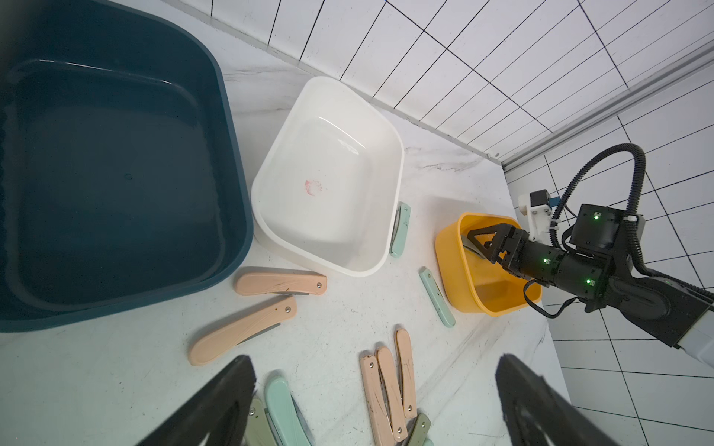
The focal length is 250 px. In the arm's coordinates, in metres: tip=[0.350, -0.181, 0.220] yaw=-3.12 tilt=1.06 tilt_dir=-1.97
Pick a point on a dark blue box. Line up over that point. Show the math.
Dark blue box: at (232, 154)
Where the gripper would land: (246, 358)
Error right in the picture ~ -0.058 m
Error up in the picture ~ 0.161 m
Picture right, in the arm's axes = (cos(yaw), sin(yaw)) = (cos(-3.12), sin(-3.12)) = (-1.000, -0.022)
Picture up, in the arm's axes = (-sin(yaw), cos(yaw)) = (0.022, -1.000)
Move = error right * picture right + error up * picture up = -0.058 * (-1.000, -0.022) + 0.161 * (0.022, -1.000) = (0.062, -0.160) m
New position = tip + move = (0.350, -0.181) + (0.062, -0.160) = (0.412, -0.341) m
Distance to move = sqrt(0.062**2 + (-0.160)**2) = 0.172 m
Lined up to begin with (within 0.02 m)? 0.172 >= 0.02, so no
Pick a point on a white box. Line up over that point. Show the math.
White box: at (370, 216)
Where the gripper would land: (246, 358)
Error right in the picture ~ 0.134 m
Error up in the picture ~ 0.175 m
Picture right, in the arm's axes = (cos(yaw), sin(yaw)) = (cos(-3.12), sin(-3.12)) = (-1.000, -0.022)
Picture up, in the arm's axes = (-sin(yaw), cos(yaw)) = (0.022, -1.000)
Move = error right * picture right + error up * picture up = 0.134 * (-1.000, -0.022) + 0.175 * (0.022, -1.000) = (-0.130, -0.178) m
New position = tip + move = (0.350, -0.181) + (-0.130, -0.178) = (0.220, -0.359) m
Distance to move = sqrt((-0.130)**2 + (-0.178)**2) = 0.220 m
Lined up to begin with (within 0.02 m)? 0.220 >= 0.02, so no
